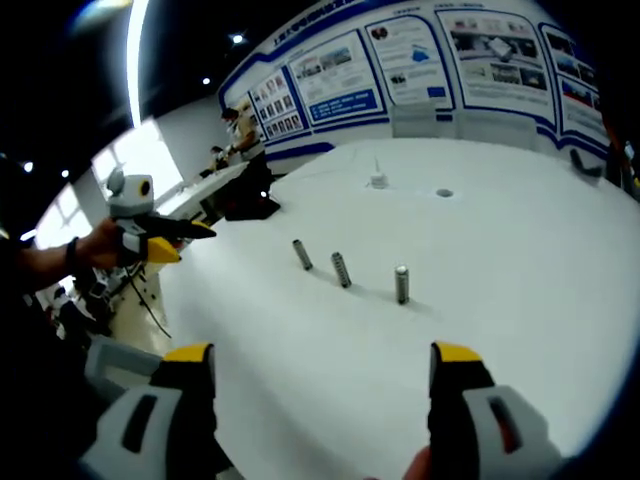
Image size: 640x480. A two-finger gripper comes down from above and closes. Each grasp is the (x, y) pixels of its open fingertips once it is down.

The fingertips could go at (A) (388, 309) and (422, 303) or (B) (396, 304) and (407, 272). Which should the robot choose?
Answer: B

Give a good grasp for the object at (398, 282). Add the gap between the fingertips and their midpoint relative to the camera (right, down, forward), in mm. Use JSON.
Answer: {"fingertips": [[391, 272], [413, 303]], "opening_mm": 55, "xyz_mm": [92, 46, 230]}

